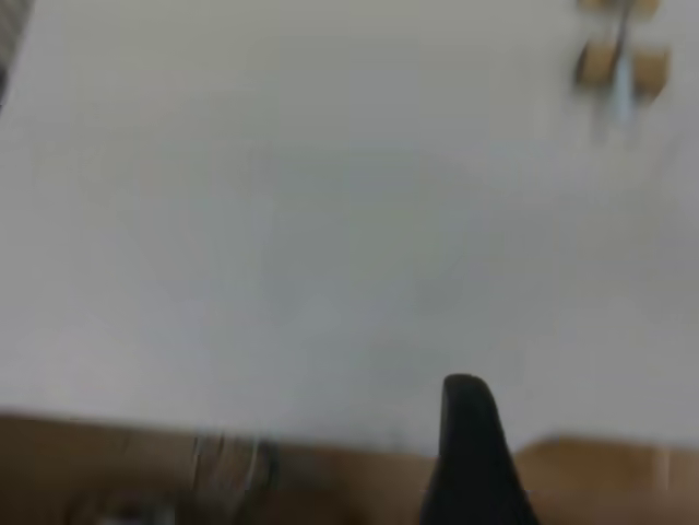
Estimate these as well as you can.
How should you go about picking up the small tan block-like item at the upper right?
Approach it slowly, get a clearer view first, and then close the gripper gently around its sides.
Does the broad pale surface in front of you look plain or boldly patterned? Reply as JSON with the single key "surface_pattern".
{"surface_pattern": "plain"}
camera to pixel (56, 302) distance pls
Roughly is fine.
20 inches.
depth from camera for the point @ (620, 83)
Roughly is fine.
19 inches.
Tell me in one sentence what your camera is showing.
It's a blurry view of a broad pale surface with small tan block-like pieces near the top right, a dark gripper finger at the bottom, and a brown area with unclear objects beyond the lower edge.
Determine the distance from the point @ (620, 83) to pixel (25, 24). Roughly is fine.
19 inches.
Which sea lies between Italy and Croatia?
The Adriatic Sea lies between Italy and Croatia.
